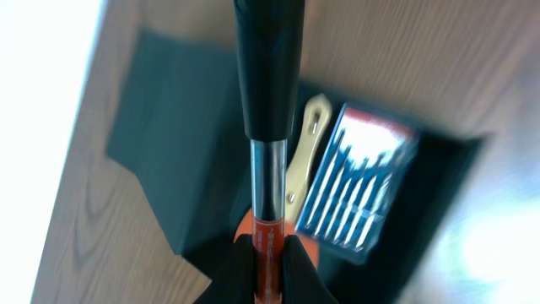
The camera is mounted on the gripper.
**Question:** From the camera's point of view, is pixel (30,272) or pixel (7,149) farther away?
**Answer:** pixel (30,272)

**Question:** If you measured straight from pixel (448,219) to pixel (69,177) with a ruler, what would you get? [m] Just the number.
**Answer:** 0.549

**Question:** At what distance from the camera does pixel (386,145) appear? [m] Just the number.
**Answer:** 0.258

